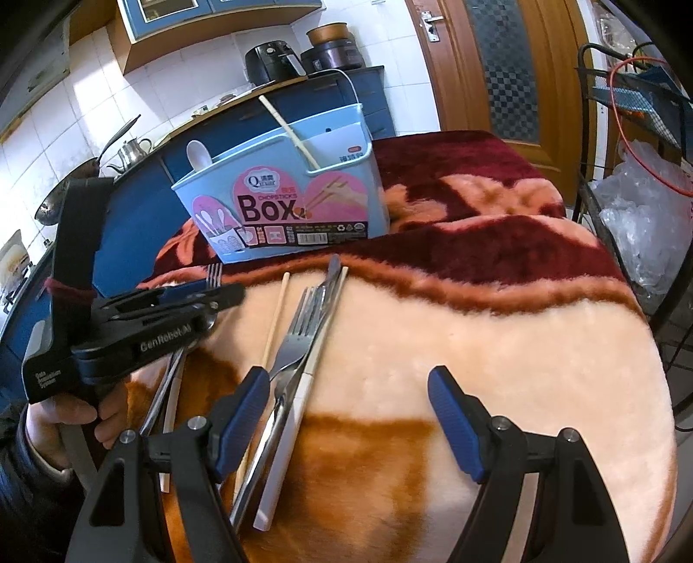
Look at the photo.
Query: what depth is the surface at (344, 241) at
(A) 396 mm
(B) 1230 mm
(C) 698 mm
(D) 225 mm
Result: D
Query: what is the distance from camera to the surface at (530, 155) minus the distance to the surface at (157, 134)
(A) 137 mm
(B) 23 mm
(C) 75 mm
(D) 42 mm
Result: A
Query: What depth would a depth sensor at the camera report for the surface at (368, 109)?
(A) 1944 mm
(B) 3381 mm
(C) 1117 mm
(D) 5882 mm
Result: C
Query: Depth of the surface at (502, 106) from the viewer?
(A) 493 mm
(B) 840 mm
Result: B
Query: What's the depth to the surface at (250, 461)?
(A) 194 mm
(B) 116 mm
Result: B
Query: Please report the distance between the lens and the surface at (365, 255).
(A) 201 mm
(B) 290 mm
(C) 420 mm
(D) 607 mm
Result: A
